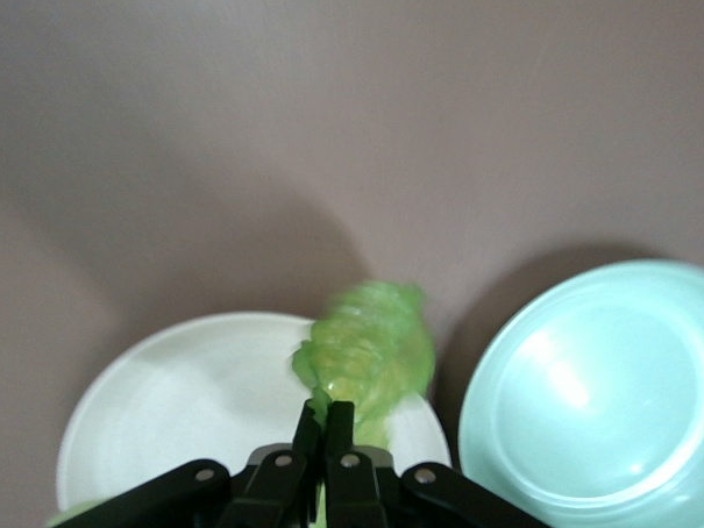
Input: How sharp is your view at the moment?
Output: Somewhat blurry and soft
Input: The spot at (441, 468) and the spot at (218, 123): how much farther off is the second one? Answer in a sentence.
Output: The depth of the spot at (218, 123) exceeds that of the spot at (441, 468) by 5.5 inches.
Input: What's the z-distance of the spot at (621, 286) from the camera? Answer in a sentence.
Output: Seen from the camera, the spot at (621, 286) lies at a depth of 10.1 inches.
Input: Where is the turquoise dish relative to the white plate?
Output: The turquoise dish is to the right of the white plate.
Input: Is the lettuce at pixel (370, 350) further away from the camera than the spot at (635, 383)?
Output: no
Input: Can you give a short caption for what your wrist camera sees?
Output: A black gripper holds a leafy green item over a white plate, with a pale turquoise dish nearby.
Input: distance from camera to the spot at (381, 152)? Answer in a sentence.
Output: Judging by eye, the spot at (381, 152) is 10.1 inches from the camera.
